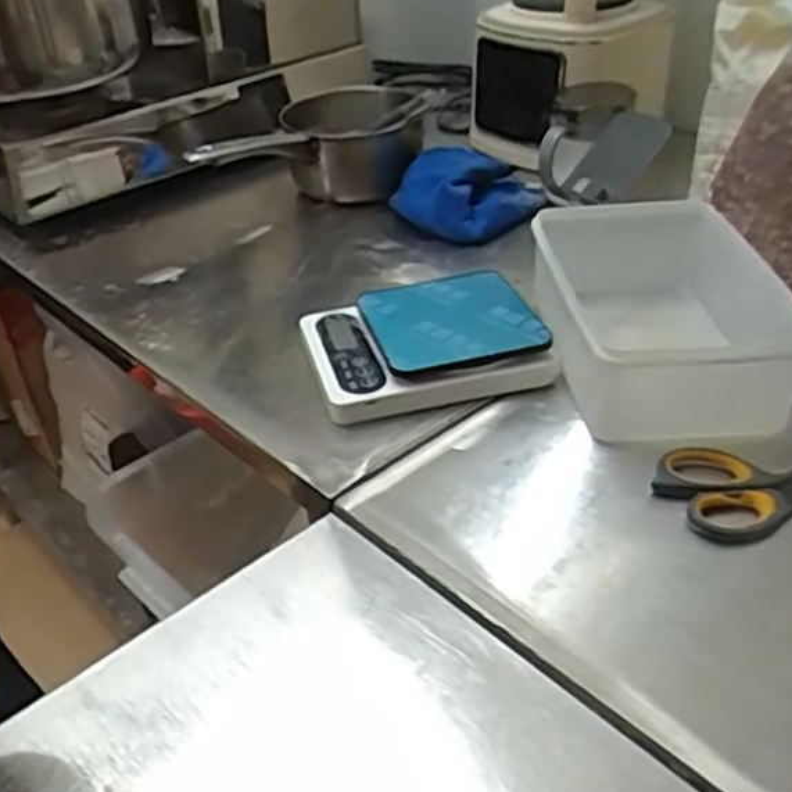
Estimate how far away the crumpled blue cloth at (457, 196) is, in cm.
87.3
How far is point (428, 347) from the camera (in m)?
0.64
